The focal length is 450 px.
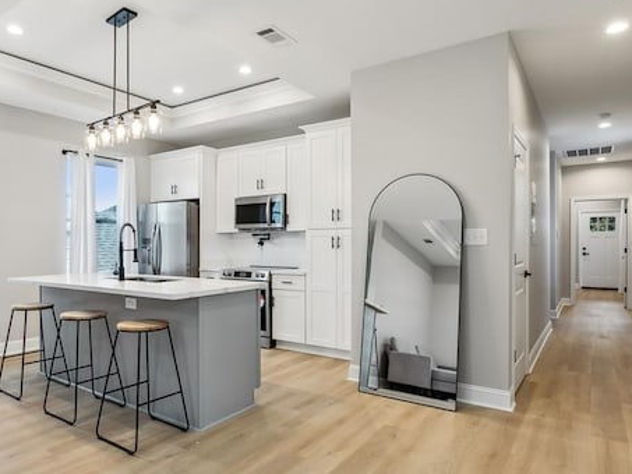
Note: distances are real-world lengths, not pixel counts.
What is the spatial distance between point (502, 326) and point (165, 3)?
126 inches

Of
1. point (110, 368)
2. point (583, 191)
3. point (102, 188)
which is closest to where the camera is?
point (110, 368)

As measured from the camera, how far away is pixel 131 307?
3171 millimetres

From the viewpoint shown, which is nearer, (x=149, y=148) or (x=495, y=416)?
(x=495, y=416)

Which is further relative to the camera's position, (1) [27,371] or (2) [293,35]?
(1) [27,371]

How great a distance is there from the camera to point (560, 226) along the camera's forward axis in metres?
9.22

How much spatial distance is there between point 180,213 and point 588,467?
15.4 ft

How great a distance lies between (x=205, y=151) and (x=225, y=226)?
1028 mm

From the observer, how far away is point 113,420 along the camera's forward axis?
290cm

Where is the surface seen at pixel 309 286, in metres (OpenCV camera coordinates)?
(-0.09, 0.54, 4.92)

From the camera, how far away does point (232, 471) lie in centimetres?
229

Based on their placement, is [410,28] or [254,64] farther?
[254,64]

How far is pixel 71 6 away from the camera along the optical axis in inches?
122

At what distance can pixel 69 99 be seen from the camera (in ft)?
15.0

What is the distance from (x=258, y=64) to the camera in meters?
3.80

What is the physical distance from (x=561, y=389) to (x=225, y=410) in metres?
2.77

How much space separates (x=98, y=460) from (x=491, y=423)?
97.2 inches

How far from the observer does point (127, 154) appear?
5.88 meters

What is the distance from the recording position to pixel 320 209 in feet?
16.2

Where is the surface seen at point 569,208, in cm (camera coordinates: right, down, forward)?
(497, -57, 948)

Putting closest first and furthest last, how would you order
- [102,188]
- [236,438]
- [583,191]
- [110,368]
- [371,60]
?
[236,438] < [110,368] < [371,60] < [102,188] < [583,191]

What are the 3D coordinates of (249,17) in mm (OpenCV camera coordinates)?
(-463, -1494, 2993)

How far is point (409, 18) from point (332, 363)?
10.3ft
